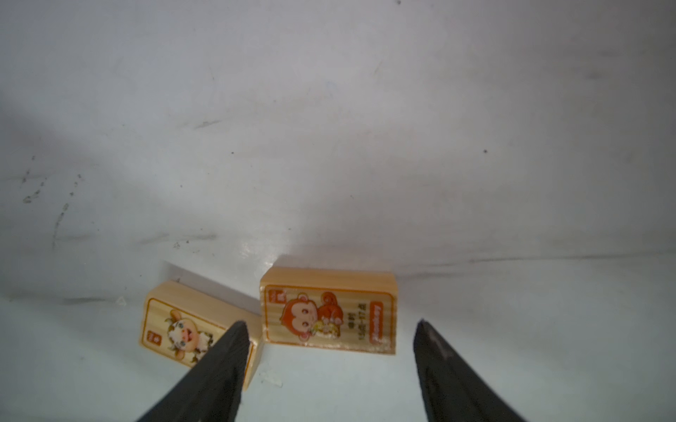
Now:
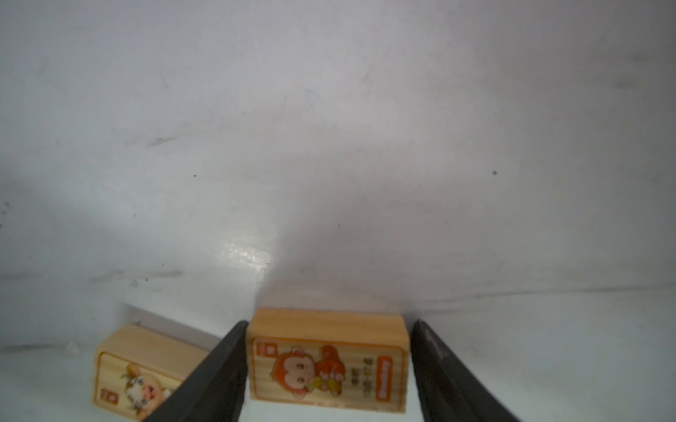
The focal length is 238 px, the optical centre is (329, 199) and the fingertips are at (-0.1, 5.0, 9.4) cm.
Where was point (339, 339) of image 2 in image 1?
[337, 287]
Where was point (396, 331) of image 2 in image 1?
[387, 280]
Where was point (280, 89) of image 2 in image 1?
[305, 81]
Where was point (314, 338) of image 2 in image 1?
[317, 286]
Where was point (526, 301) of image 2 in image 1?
[513, 266]
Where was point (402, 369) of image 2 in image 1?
[391, 313]
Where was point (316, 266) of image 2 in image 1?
[330, 231]
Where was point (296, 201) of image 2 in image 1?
[315, 175]
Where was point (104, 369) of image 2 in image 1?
[152, 313]
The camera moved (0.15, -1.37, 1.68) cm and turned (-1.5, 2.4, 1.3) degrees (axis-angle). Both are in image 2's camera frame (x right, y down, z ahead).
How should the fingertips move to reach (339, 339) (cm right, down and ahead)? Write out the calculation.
Match in image 1: (337, 287)
Lens distortion: small
Without the rotation = (337, 287) rotated by (1.5, -2.4, -1.3) degrees = (329, 280)
Parallax in y = 280 - 339 = -59 px
Pixels from centre = 280 - 199 = 81 px
Depth = (focal length * move down - pixels from centre * move ahead) / parallax = (238 * (-1.37) - 81 * 1.68) / (-59) = (-326.06 - 136.08) / (-59) = -462.14 / (-59) = 7.8 cm
Right of the camera ~ 0.3 cm
Down from the camera ~ 4.3 cm
Offset = (right, down, depth) - fingertips = (0.3, 4.3, 7.8) - (-0.1, 5.0, 9.4) = (0.4, -0.7, -1.6) cm
Between the fingers? maybe
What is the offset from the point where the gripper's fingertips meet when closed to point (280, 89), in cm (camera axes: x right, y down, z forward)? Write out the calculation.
Match in image 1: (305, 81)
Lens distortion: small, but non-square pixels can throw off triangulation
Estimated depth ~ 8.3 cm
Right of the camera ~ -1.7 cm
Down from the camera ~ -3.6 cm
Offset = (right, down, depth) - fingertips = (-1.7, -3.6, 8.3) - (-0.1, 5.0, 9.4) = (-1.6, -8.6, -1.1) cm
Between the fingers? no
